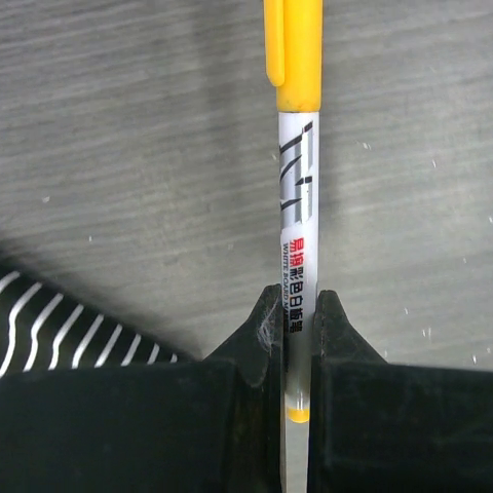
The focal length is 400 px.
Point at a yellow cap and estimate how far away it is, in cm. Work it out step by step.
Pixel: (293, 21)
Opposite edges: (266, 55), (320, 55)
Apparent size = 320 - 266 = 54 px
Physical size ≈ 1.2 cm
Depth = focal length · physical size / apparent size = 400 · 1.2 / 54 = 8.9 cm
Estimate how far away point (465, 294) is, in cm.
18.9
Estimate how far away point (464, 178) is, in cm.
16.4
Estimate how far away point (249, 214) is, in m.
0.166
